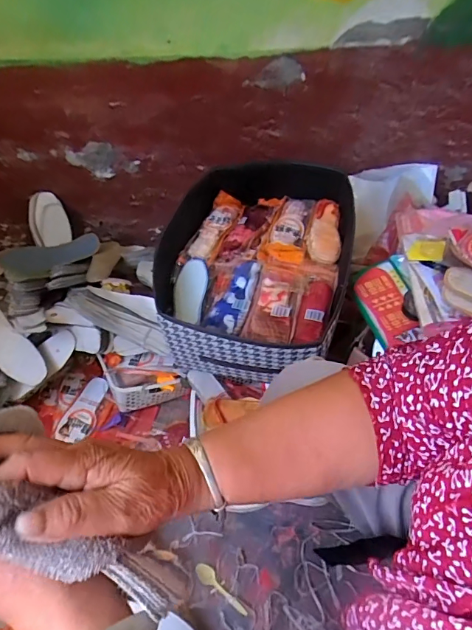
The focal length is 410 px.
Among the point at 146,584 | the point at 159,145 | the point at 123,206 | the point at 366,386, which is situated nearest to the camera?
the point at 146,584

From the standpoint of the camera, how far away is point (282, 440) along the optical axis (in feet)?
1.033

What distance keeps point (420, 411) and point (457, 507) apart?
73 mm

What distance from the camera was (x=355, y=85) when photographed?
38.74 inches

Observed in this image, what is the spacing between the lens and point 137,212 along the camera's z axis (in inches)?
47.15

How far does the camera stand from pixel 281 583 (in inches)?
28.62

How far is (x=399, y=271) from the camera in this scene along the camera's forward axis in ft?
2.478

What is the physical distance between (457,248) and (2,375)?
33.05 inches

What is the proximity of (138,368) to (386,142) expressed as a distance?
866mm

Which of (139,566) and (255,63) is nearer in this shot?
(139,566)

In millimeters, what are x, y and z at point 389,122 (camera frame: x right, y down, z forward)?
(389, -491, 1056)

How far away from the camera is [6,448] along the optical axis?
0.258m

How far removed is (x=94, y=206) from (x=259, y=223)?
0.522m

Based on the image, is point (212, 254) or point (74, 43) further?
point (74, 43)

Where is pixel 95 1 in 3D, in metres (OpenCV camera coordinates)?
(-0.302, -0.672, 0.891)

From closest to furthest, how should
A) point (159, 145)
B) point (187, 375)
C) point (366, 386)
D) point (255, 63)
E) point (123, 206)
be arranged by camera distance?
1. point (366, 386)
2. point (187, 375)
3. point (255, 63)
4. point (159, 145)
5. point (123, 206)

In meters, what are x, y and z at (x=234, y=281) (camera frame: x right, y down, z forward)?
(-0.004, -0.065, 0.808)

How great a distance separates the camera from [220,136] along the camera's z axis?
3.482 ft

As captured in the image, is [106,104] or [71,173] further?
[71,173]

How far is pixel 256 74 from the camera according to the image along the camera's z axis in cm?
99.5

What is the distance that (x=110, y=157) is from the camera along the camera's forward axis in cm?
106.0

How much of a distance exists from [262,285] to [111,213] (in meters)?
0.621

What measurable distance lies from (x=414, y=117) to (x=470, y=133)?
7.27 inches
